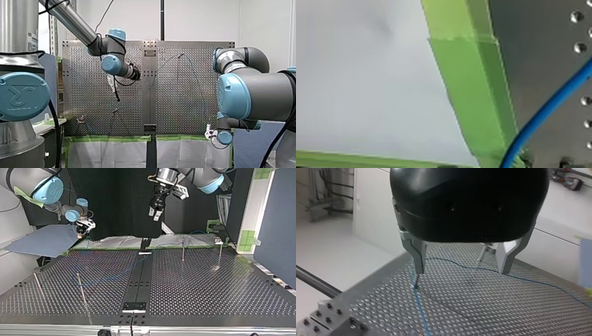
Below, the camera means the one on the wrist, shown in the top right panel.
Prompt: what is distance of the spot at column 371, row 15 to the camera
Measure in mm.
Response: Approx. 309 millimeters.

Prompt: I need to know which is nearer the camera, the spot at column 490, row 2 or the spot at column 317, row 164.
Response: The spot at column 490, row 2.

Prompt: Can you tell how far the spot at column 537, row 76 is from the camera in mm?
Response: Approx. 293 millimeters.

Prompt: Estimate the camera's range to the spot at column 389, row 52. Measure in mm.
Response: Approx. 325 millimeters.

Prompt: What's the depth of the spot at column 448, row 125 in this frame in mm?
Response: Approx. 356 millimeters.

Prompt: Depth reading at the spot at column 406, row 31 in mm?
Response: Approx. 306 millimeters.

